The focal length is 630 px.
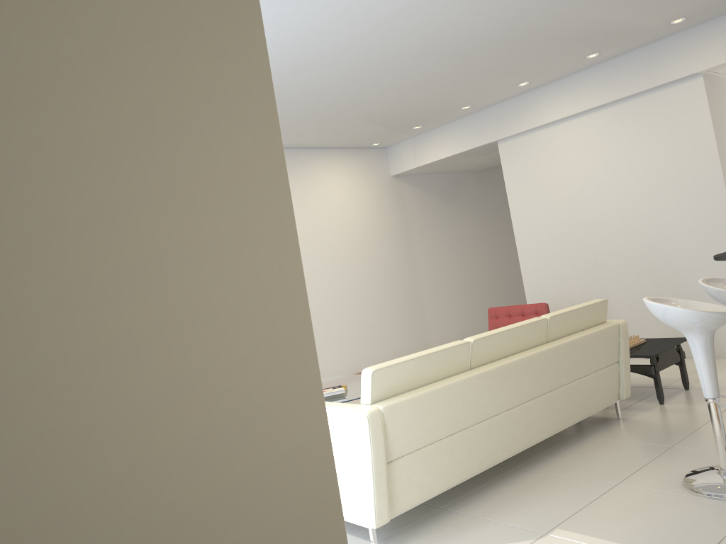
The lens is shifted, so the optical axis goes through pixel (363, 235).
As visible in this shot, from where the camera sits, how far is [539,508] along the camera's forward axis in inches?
133

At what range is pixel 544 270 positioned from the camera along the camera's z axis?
298 inches

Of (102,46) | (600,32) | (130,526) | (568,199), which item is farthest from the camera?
(568,199)

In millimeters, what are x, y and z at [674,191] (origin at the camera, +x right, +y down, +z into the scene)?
(3141, -438, 6328)

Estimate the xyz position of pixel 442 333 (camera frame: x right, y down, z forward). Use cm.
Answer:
(120, 149, 951)

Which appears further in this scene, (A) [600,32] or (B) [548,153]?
(B) [548,153]

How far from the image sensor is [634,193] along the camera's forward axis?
6.64 meters

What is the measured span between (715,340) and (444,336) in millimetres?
4076

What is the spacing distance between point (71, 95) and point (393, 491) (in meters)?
2.80

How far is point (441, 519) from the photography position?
3454mm

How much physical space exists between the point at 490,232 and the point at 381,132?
3.27 metres

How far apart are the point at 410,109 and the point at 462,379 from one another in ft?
14.5

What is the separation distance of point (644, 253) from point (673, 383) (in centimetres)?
159

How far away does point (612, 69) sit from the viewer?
6.62 meters

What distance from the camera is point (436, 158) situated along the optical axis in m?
8.64

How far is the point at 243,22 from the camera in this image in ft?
3.64

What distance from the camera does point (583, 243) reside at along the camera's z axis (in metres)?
7.15

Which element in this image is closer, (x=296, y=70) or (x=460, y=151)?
(x=296, y=70)

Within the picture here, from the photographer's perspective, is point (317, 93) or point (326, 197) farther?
point (326, 197)

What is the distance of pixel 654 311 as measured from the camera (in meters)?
3.33

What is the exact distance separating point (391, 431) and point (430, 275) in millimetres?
6462

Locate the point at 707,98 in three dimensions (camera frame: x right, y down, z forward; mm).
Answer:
(3300, -1314, 6018)

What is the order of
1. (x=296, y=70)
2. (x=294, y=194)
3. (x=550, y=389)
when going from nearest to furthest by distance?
(x=550, y=389), (x=296, y=70), (x=294, y=194)
